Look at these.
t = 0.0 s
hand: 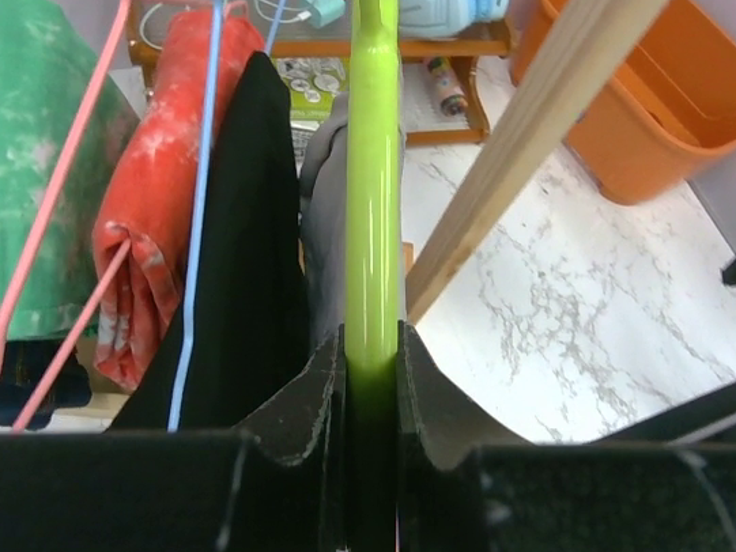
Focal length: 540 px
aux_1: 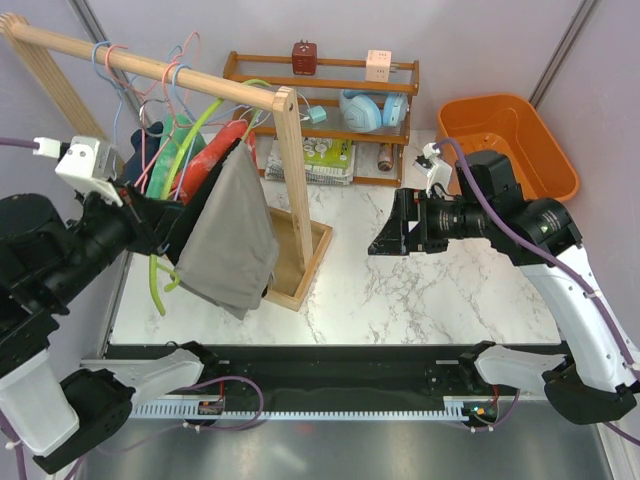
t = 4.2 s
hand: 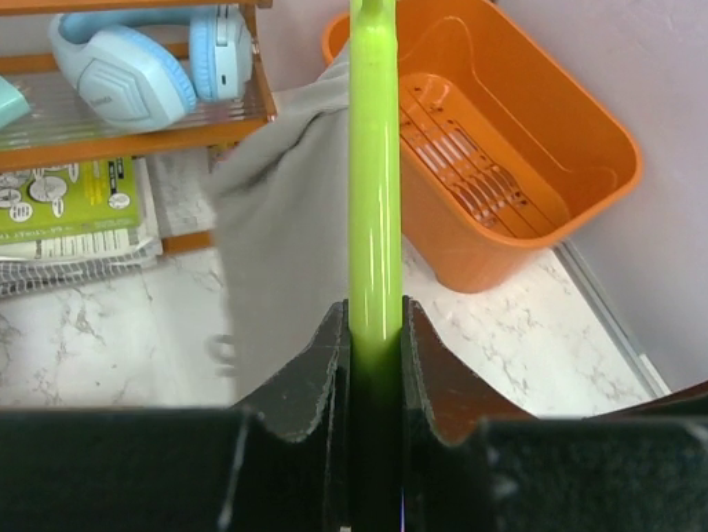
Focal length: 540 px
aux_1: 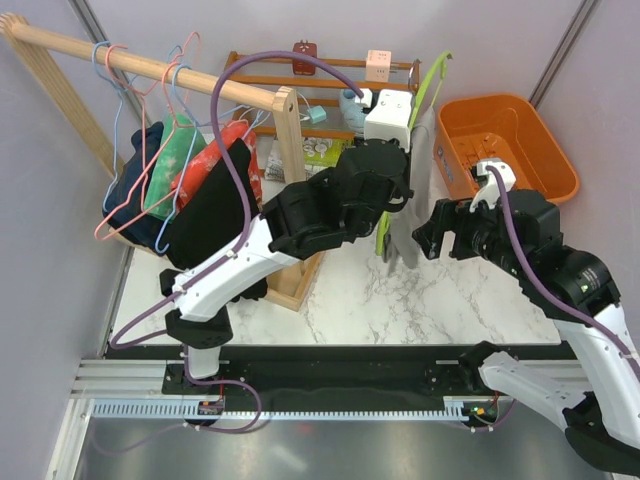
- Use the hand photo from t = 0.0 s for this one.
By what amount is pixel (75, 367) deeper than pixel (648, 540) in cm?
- Roughly 43 centimeters farther from the camera.
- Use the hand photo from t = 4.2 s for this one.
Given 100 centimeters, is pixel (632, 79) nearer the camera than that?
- yes
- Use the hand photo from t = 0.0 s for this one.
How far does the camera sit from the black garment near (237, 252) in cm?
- 30 centimeters, roughly.
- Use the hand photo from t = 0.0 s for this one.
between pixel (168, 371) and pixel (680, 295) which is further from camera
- It would be pixel (680, 295).
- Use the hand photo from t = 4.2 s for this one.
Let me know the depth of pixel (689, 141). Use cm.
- 58 centimeters.
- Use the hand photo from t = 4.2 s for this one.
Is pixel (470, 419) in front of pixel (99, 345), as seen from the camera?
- yes
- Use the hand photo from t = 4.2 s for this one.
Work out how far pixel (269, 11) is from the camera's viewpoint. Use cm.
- It's 68 centimeters away.
